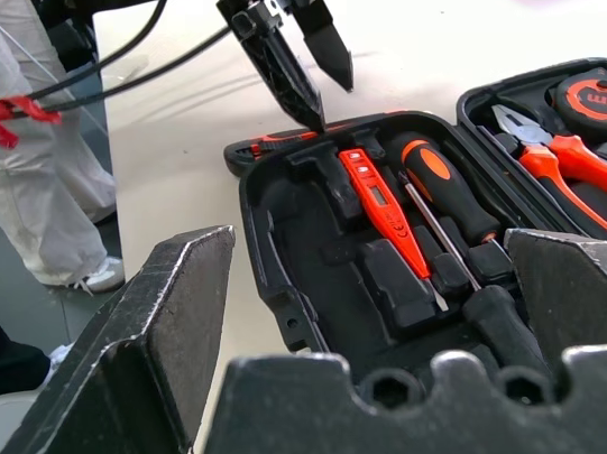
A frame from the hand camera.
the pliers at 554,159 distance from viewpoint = 24cm
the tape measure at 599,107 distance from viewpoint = 27cm
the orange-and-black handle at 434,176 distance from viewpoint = 25cm
